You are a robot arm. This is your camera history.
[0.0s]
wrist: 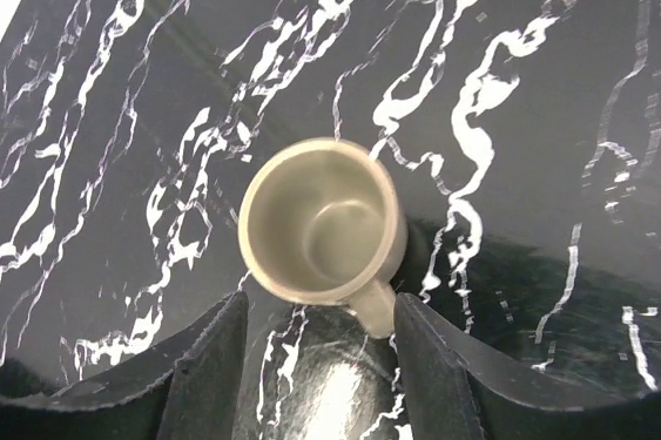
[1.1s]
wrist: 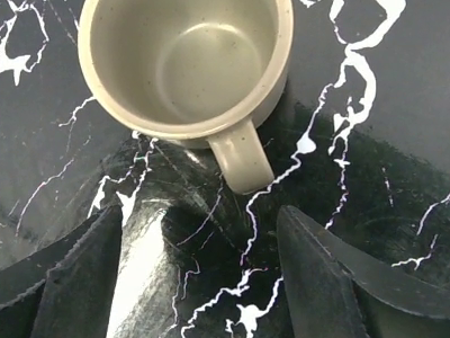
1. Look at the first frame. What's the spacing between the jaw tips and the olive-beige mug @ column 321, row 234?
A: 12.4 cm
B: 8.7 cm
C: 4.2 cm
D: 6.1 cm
B
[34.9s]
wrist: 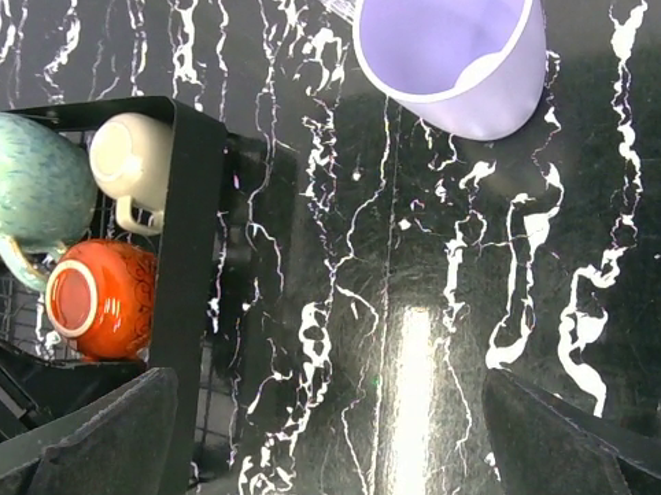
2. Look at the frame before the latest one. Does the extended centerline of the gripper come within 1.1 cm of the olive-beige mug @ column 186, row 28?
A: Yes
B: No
B
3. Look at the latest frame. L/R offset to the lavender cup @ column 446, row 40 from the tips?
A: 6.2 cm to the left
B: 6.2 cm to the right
B
